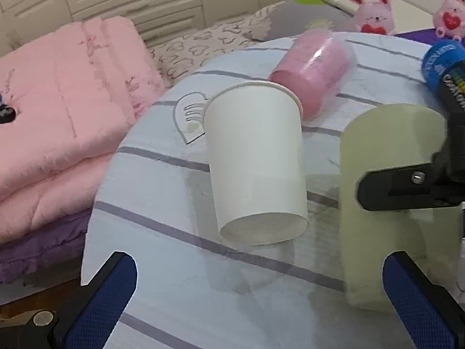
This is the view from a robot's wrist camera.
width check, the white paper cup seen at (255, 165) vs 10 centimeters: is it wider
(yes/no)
no

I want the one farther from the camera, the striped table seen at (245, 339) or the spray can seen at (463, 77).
The farther one is the spray can.

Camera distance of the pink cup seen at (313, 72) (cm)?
I'd say 23.5 centimeters.

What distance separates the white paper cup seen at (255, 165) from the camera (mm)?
Roughly 165 millimeters from the viewpoint.

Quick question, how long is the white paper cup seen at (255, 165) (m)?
Around 0.104 meters long.

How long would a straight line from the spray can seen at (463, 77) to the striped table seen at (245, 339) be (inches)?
Somewhere around 11.1 inches.

